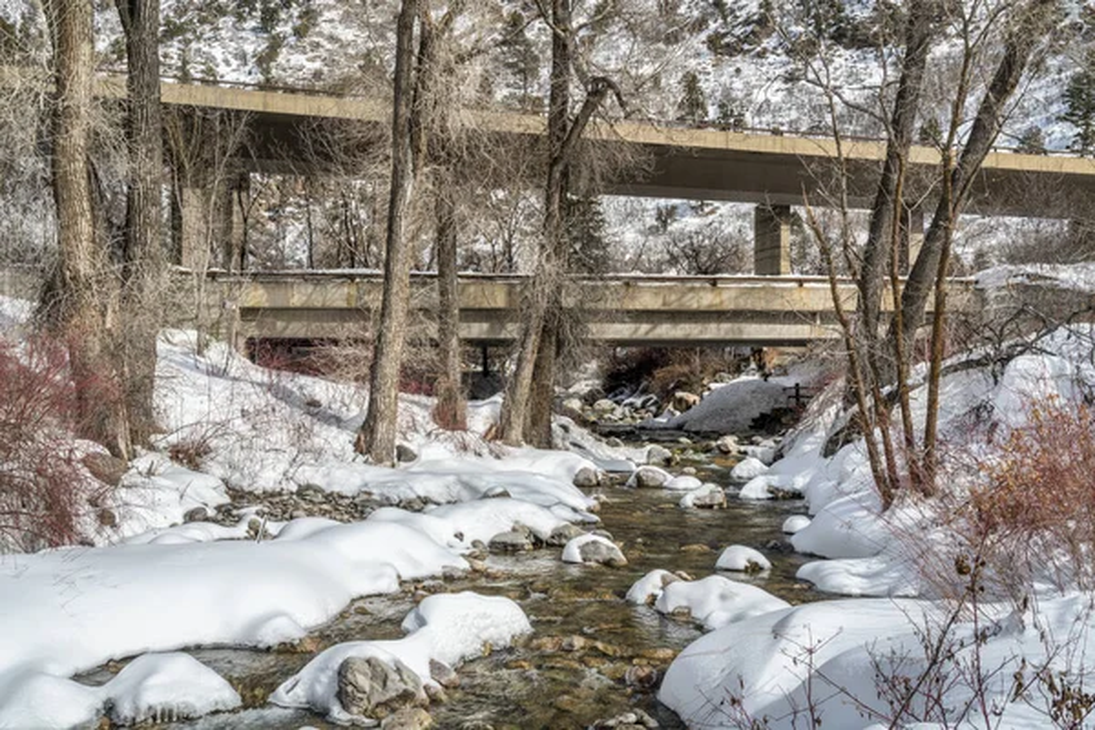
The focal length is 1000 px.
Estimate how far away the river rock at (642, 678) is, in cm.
703.9
